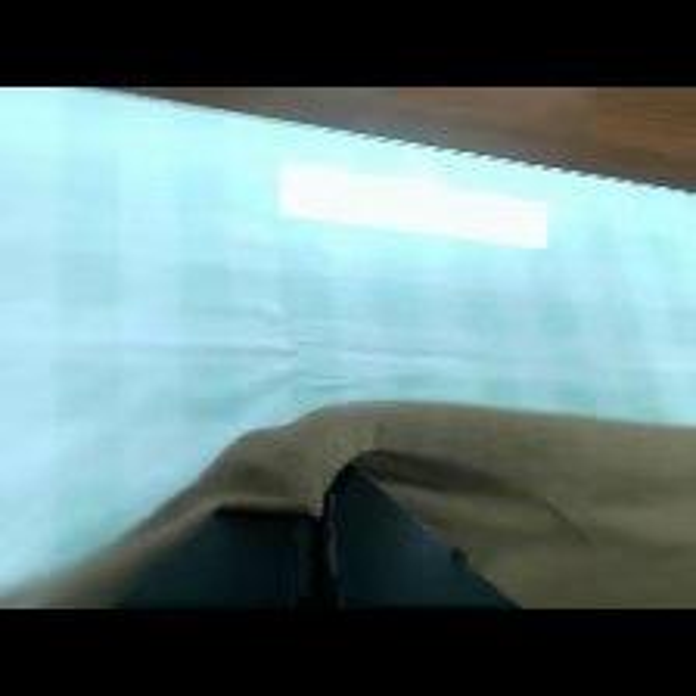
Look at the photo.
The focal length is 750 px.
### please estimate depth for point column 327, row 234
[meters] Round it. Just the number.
0.57

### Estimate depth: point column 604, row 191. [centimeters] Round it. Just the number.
72

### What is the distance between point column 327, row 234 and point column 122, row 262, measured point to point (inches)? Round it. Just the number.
6

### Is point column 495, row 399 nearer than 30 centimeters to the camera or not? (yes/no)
no

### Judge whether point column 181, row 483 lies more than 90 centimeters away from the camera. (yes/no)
no

